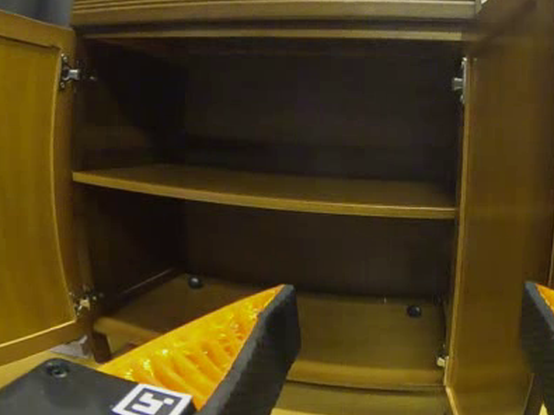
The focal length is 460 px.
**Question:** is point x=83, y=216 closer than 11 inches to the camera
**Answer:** No

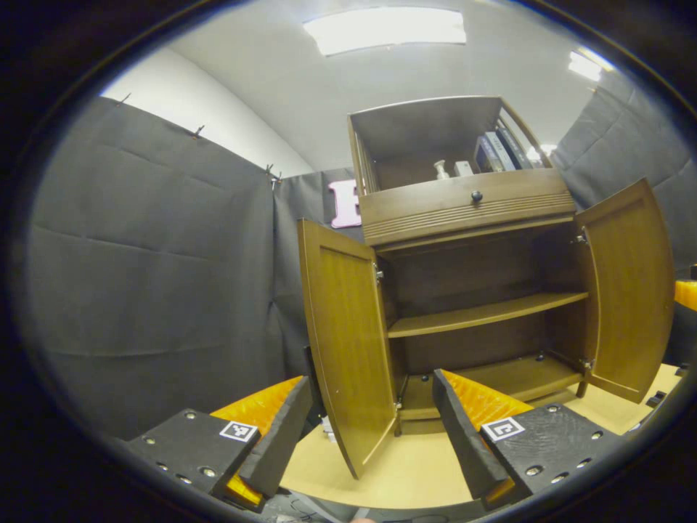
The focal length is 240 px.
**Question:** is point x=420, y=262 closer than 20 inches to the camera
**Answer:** No

